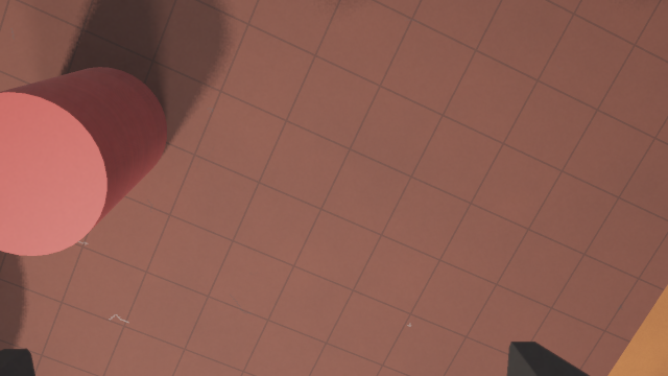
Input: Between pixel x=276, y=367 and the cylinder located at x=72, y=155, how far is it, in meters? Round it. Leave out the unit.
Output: 0.15
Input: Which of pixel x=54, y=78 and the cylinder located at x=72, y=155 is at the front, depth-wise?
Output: cylinder located at x=72, y=155
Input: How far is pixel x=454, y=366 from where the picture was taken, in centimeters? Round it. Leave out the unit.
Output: 30
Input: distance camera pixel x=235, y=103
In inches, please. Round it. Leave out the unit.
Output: 10
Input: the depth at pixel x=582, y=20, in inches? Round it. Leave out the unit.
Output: 10
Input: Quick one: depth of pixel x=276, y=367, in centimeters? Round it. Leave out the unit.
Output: 29
